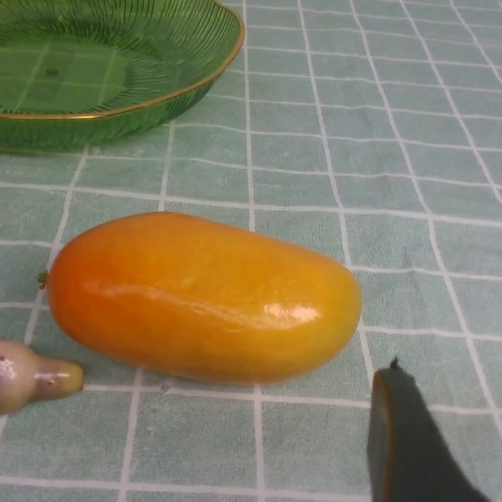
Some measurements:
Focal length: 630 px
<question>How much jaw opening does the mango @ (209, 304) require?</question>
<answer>5.9cm</answer>
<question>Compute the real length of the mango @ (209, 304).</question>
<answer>11.2cm</answer>
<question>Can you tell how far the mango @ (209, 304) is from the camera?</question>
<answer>21.1cm</answer>
